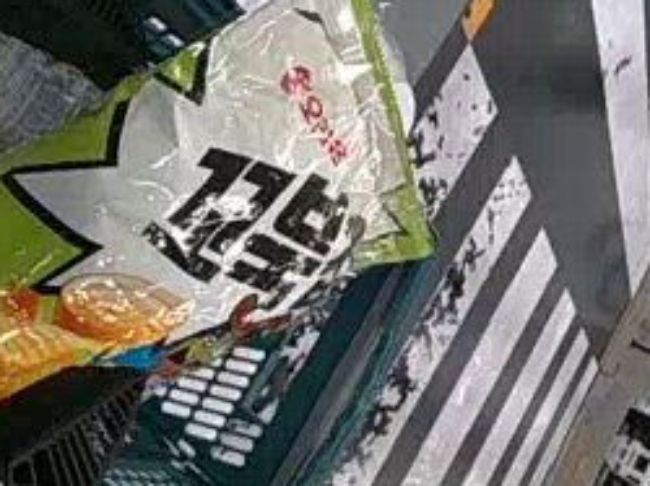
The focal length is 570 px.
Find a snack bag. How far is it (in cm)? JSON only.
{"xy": [172, 224], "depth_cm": 17.7}
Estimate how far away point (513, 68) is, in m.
2.268
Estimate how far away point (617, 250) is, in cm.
461.2
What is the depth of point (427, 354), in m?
2.540
